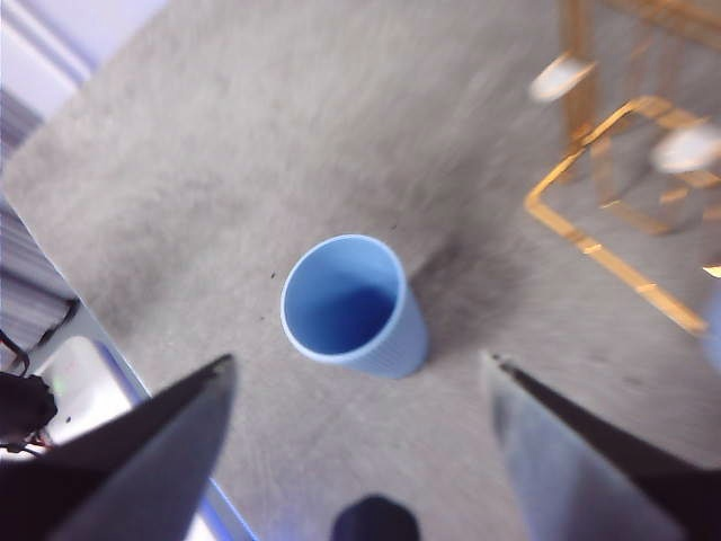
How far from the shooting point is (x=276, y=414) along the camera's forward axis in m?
0.409

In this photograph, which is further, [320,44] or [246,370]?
[320,44]

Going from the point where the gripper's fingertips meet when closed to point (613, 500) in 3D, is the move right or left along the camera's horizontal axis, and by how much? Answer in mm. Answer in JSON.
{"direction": "right", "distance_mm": 39}

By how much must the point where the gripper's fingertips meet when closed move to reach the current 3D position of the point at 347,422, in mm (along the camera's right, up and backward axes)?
(-17, -91, -253)

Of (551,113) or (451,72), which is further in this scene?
(451,72)

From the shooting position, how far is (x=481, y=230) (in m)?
0.419

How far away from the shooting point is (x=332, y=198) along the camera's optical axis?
0.487 m

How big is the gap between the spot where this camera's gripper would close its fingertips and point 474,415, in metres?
0.249

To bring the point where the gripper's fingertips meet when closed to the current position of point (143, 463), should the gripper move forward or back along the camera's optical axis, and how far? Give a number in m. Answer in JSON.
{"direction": "back", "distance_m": 0.049}

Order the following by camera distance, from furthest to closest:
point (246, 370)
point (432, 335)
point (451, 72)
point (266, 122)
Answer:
1. point (266, 122)
2. point (451, 72)
3. point (246, 370)
4. point (432, 335)

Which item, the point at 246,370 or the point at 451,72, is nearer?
the point at 246,370

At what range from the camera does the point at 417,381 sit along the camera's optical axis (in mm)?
383

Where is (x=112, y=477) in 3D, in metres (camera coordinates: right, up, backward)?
(-0.038, -0.031, -0.076)

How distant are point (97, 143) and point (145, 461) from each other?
2.230ft

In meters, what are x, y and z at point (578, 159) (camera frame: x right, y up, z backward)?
(0.171, 0.090, -0.417)

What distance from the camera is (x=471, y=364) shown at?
0.375 m

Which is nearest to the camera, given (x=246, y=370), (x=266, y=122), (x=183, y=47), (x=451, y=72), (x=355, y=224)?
(x=246, y=370)

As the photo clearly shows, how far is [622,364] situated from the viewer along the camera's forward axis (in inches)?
13.41

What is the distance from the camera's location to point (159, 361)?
1.543 ft

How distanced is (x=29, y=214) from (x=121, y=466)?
688 mm

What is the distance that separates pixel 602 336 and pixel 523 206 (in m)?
0.121

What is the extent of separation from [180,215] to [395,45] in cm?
29.6

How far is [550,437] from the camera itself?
100 mm

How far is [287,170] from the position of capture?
0.522m

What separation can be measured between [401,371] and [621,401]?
145mm

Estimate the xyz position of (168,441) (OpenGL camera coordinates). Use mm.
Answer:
(-36, -31, -92)

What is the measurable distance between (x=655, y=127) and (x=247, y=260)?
370 millimetres
